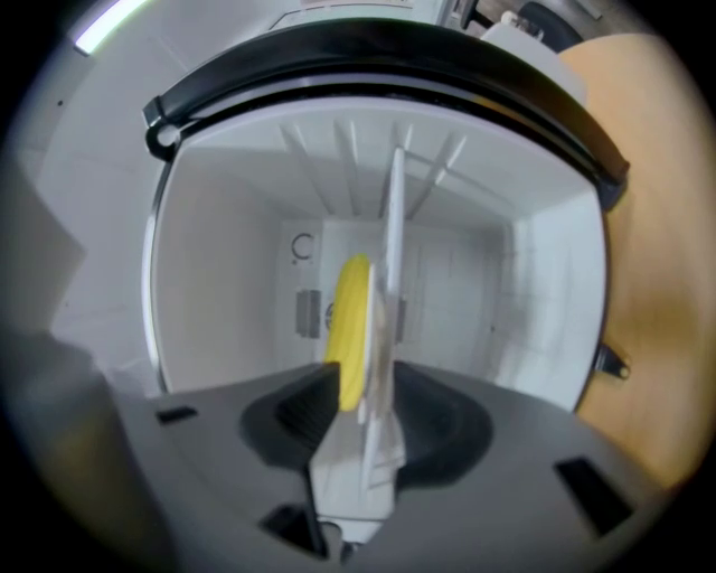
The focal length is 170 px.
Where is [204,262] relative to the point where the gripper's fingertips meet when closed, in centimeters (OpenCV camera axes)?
(-14.9, -7.4, 2.6)

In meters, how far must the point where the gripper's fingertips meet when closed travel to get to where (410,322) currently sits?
0.20

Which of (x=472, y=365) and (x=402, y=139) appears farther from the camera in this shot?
(x=472, y=365)

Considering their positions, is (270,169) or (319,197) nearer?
(270,169)

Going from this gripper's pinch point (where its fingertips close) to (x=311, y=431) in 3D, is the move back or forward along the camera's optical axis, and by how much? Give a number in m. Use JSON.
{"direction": "back", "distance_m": 0.040}

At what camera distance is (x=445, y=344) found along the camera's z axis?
10.98 inches

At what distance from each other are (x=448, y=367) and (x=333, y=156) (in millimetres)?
364

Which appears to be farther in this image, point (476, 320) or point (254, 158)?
point (476, 320)

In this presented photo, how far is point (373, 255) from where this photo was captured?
0.28 metres

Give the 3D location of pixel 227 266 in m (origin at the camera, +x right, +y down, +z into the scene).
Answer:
(-0.153, -0.019, 0.166)

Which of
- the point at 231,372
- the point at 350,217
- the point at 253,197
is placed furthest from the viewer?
the point at 350,217

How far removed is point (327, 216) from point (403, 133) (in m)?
0.19

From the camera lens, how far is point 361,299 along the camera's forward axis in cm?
14.4

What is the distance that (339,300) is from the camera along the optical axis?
0.15 m

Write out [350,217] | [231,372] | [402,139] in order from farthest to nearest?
[350,217], [231,372], [402,139]

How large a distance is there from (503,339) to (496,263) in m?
0.13

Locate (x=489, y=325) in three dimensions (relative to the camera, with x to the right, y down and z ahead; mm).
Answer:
(225, 73, 247)

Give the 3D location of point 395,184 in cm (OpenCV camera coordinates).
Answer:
(2.8, -7.8, 12.0)

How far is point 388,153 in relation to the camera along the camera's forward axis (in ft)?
0.38

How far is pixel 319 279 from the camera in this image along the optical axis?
0.933ft

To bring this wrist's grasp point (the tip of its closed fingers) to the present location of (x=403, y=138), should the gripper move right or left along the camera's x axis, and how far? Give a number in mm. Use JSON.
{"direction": "right", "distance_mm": 38}

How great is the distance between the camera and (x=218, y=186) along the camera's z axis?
0.13 m

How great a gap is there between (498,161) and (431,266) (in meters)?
0.19

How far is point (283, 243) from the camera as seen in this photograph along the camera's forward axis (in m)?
0.28

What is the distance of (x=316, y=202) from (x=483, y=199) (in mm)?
210

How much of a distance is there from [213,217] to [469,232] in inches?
14.68

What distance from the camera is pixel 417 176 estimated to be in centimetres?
14.0
